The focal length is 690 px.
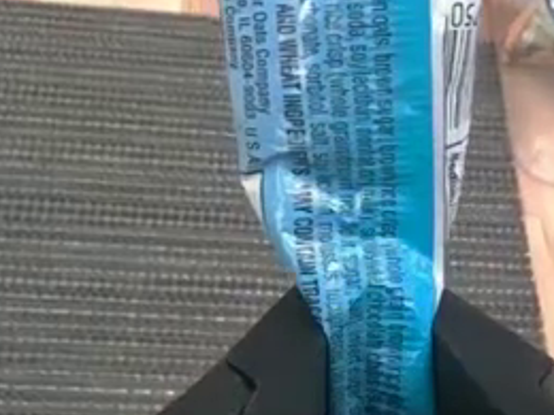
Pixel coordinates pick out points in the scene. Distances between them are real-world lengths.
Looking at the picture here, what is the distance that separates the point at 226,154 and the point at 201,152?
0.01 meters

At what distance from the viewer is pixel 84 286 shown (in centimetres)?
34.9

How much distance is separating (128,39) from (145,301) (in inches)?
6.75

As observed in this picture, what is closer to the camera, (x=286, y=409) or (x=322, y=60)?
(x=286, y=409)

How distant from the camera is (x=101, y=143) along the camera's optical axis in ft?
1.28

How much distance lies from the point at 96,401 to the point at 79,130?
5.95 inches

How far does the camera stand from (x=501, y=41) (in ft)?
1.50

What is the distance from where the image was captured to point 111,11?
436 millimetres

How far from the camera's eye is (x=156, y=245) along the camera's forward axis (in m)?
0.36

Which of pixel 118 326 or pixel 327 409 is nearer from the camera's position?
pixel 327 409

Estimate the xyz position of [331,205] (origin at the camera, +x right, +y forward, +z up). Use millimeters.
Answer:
(7, 92, 0)

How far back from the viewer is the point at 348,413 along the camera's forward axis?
0.09 metres

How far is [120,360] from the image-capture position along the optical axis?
1.091 feet

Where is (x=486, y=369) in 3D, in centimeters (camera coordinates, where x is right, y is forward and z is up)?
(2.3, 7.4, -1.7)

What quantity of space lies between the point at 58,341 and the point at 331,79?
0.917 feet

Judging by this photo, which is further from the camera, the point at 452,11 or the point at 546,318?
the point at 546,318

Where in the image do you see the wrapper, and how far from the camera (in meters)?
(373, 371), 0.089 meters

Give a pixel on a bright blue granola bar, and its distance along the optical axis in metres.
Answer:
(348, 50), 0.088 metres

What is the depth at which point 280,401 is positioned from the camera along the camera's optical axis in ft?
0.22
